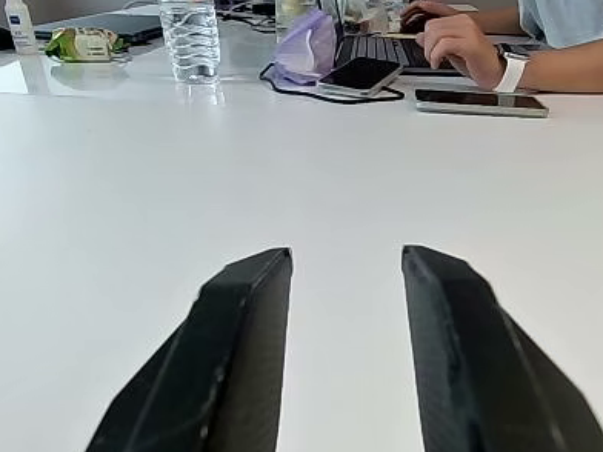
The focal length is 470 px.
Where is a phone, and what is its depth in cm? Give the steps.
Location: (480, 103)
Edges: (415, 99), (543, 106)
Size in pixels = sqrt((543 - 415)^2 + (106 - 99)^2) = 128 px
Real size ≈ 15.2 cm
Depth = focal length * real size / size in pixels = 470 * 15.2 / 128 = 55.8 cm
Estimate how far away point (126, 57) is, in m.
0.746
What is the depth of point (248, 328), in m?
0.068
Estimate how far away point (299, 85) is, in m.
0.631
